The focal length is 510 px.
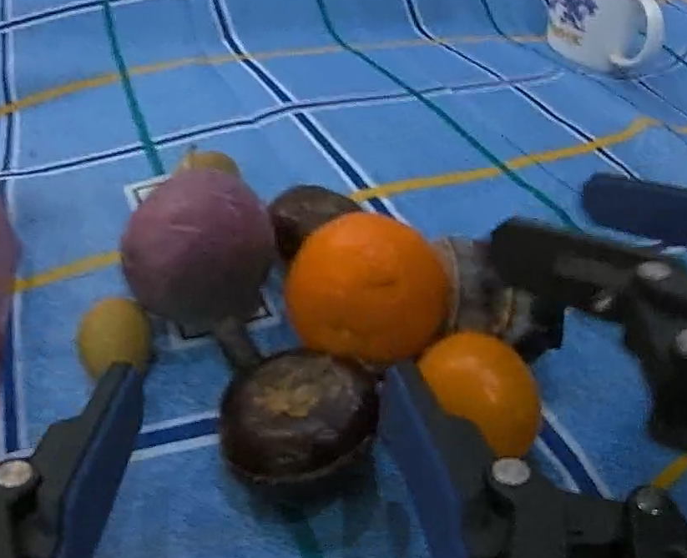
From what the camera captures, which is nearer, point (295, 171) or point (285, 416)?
point (285, 416)

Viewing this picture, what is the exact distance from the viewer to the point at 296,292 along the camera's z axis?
14.3cm

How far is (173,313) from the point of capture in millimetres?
146

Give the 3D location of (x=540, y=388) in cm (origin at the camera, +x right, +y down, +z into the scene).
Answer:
(6.6, 3.7, 15.9)

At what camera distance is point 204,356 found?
16.2cm

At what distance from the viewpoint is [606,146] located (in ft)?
0.888

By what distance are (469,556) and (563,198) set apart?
20.0 centimetres

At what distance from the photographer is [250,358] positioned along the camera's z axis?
0.157 m

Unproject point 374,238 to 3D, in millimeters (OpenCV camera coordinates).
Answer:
(9, -11, 140)

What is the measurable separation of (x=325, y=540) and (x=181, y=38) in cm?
31.9

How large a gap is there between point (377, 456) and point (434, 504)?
0.195 ft

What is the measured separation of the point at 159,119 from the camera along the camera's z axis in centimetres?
25.6

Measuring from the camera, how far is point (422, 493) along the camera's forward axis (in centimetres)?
9.0

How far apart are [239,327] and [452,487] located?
0.094m

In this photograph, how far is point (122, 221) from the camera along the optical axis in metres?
0.200

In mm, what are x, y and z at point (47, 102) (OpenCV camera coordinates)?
(-179, -108, 261)

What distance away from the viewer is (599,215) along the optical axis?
0.161 meters

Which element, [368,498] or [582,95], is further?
[582,95]

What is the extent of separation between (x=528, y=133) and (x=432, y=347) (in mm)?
184

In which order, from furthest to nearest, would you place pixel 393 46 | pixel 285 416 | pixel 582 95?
pixel 393 46, pixel 582 95, pixel 285 416

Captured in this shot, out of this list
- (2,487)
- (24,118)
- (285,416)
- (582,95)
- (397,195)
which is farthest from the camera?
(582,95)

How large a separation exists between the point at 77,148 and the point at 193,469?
0.188 metres
